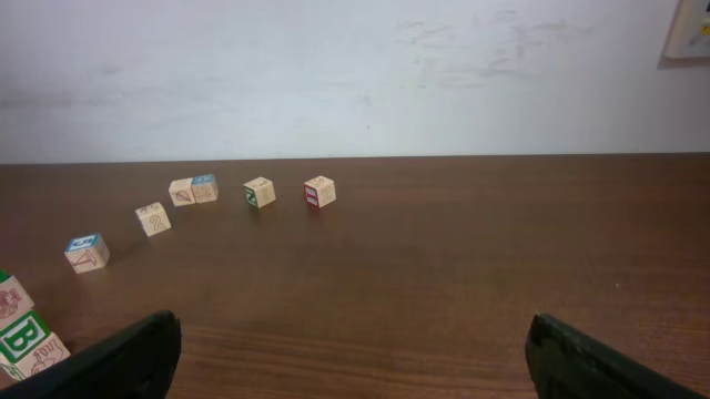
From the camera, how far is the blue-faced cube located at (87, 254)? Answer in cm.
40.2
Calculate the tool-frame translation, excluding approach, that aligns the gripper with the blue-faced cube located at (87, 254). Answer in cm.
left: 30.0 and down: 15.3
